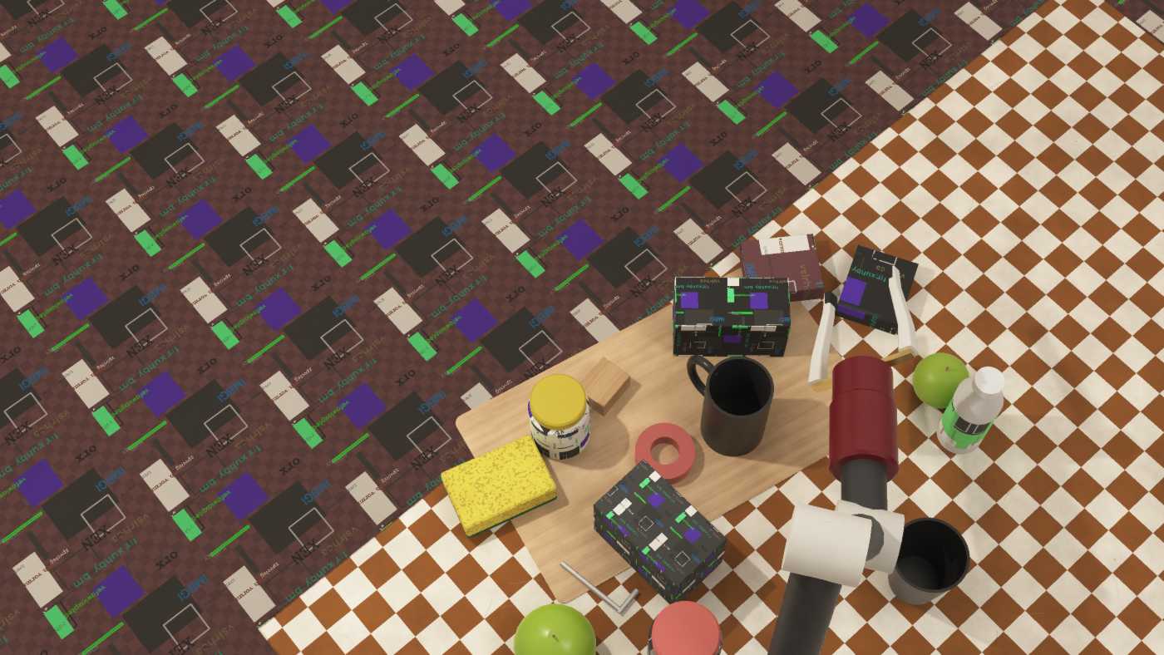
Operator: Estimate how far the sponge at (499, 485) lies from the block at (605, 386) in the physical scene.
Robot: roughly 0.5 ft
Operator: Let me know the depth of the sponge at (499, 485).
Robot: roughly 5.0 ft
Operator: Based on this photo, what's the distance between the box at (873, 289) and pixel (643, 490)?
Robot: roughly 1.2 ft
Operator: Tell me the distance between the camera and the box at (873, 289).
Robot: roughly 5.3 ft
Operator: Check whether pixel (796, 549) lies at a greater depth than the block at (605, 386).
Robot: no
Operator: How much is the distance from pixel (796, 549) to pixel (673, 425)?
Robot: roughly 1.5 ft
